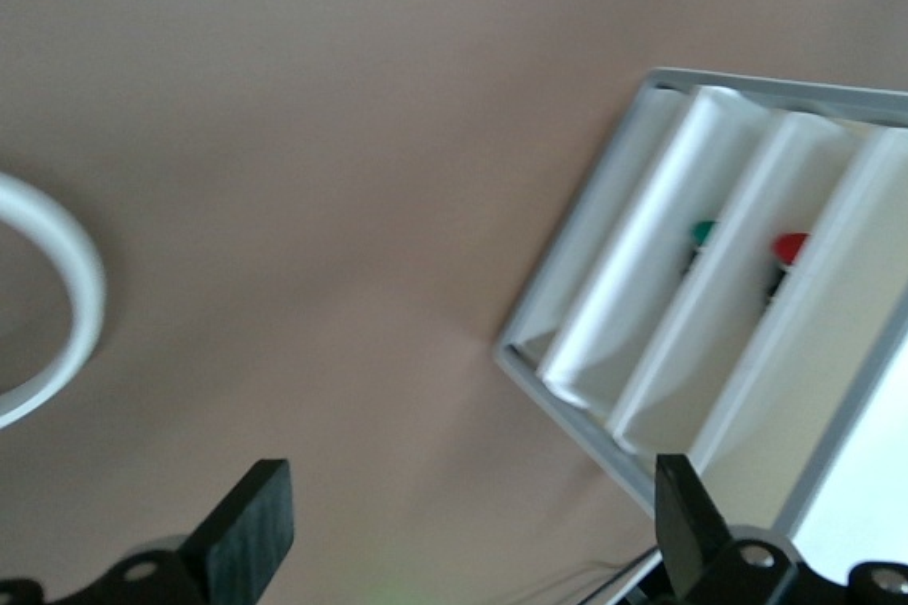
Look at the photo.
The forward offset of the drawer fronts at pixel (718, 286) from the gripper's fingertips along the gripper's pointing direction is 25.8 cm.
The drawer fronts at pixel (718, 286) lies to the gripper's right.
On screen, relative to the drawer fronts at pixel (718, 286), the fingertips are lower.
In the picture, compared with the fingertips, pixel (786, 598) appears lower.
